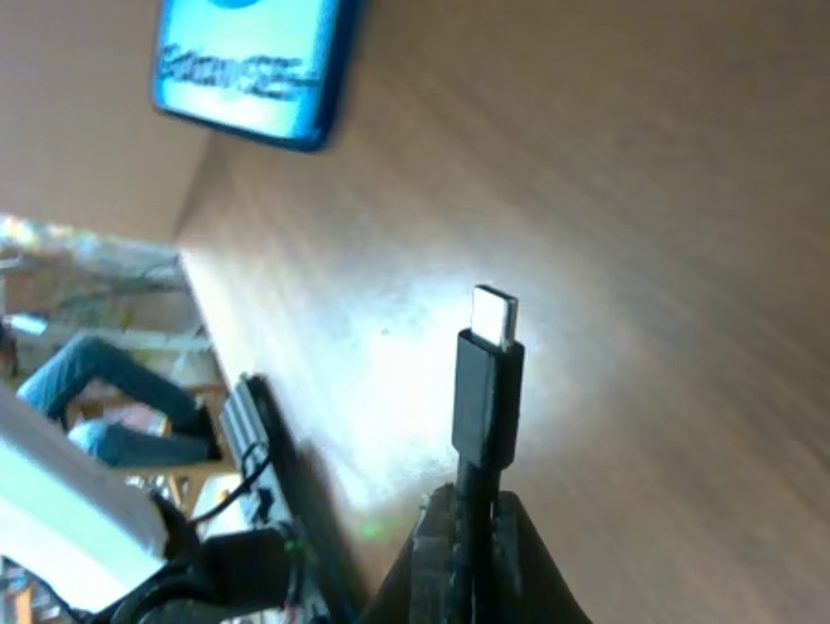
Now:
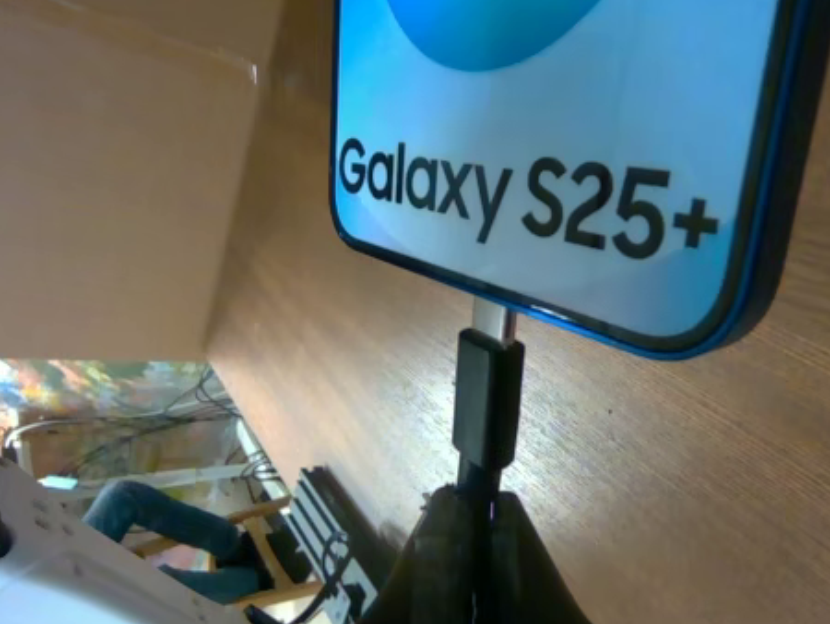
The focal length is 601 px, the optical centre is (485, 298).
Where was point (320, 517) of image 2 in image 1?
[248, 421]
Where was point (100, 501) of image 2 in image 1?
[66, 350]
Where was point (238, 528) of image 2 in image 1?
[197, 401]
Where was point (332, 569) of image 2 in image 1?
[251, 470]
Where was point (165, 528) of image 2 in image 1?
[126, 386]
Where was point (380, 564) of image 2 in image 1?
[294, 475]
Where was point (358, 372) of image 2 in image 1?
[306, 295]
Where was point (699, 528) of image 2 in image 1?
[553, 508]
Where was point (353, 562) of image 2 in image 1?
[270, 468]
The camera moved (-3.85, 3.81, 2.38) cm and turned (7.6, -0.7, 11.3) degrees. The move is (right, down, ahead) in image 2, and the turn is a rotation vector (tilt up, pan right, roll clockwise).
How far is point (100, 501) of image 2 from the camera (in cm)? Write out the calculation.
Match in image 1: (66, 350)
Lens distortion: small
Without the rotation = (66, 350) rotated by (-7.6, 0.7, -11.3) degrees = (91, 513)
Parallax in y = 513 - 501 = 12 px
Pixels from centre = 513 - 298 = 215 px
Depth = (focal length · move down - pixels from centre · move ahead) / parallax = (601 · 3.81 - 215 · 2.38) / 12 = (2289.81 - 511.7) / 12 = 1778.11 / 12 = 148.2 cm
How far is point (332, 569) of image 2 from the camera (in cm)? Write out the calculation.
Match in image 1: (251, 470)
Lens distortion: small
Without the rotation = (251, 470) rotated by (-7.6, 0.7, -11.3) degrees = (295, 604)
Parallax in x = 295 - 332 = -37 px
Pixels from centre = 295 - 485 = -190 px
Depth = (focal length · move right - pixels from centre · move ahead) / parallax = (601 · (-3.85) - (-190) · 2.38) / (-37) = (-2313.85 - (-452.2)) / (-37) = -1861.65 / (-37) = 50.3 cm
